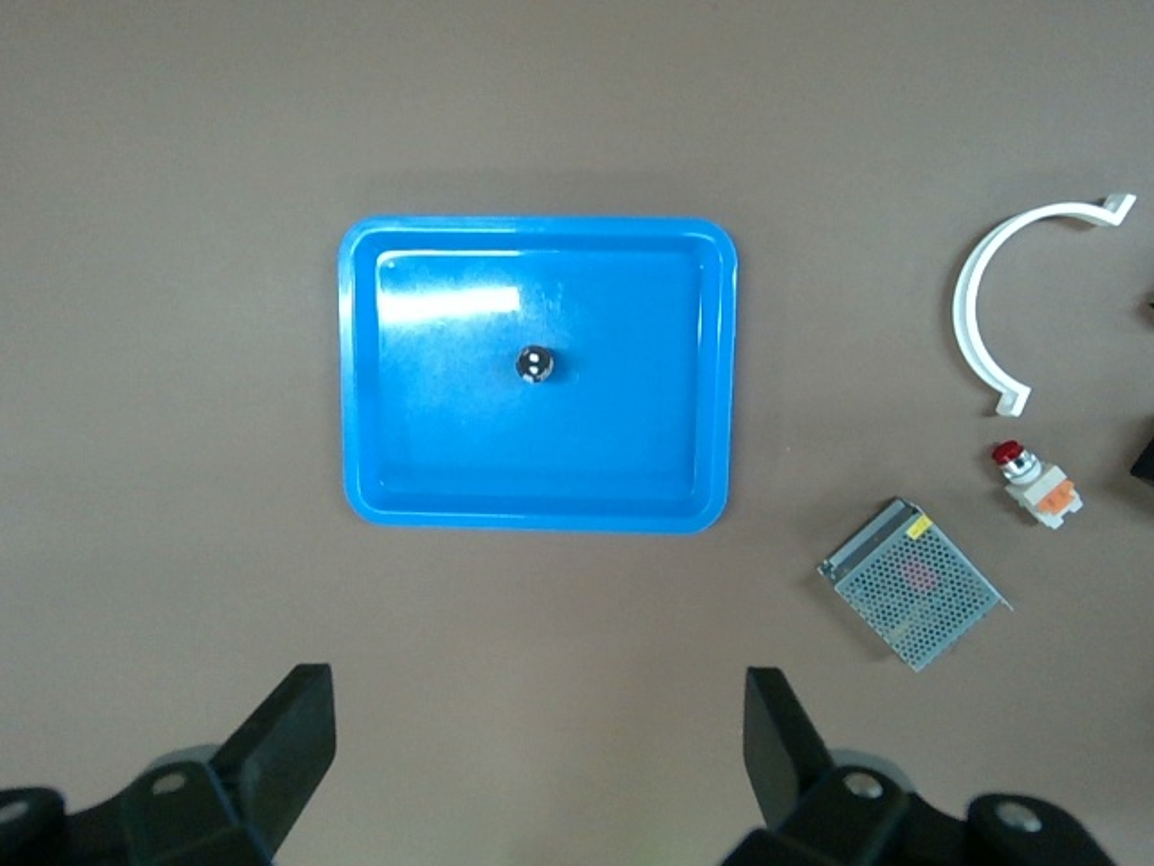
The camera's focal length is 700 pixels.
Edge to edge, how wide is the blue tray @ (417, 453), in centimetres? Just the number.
33.5
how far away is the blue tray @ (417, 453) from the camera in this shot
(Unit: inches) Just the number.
24.9
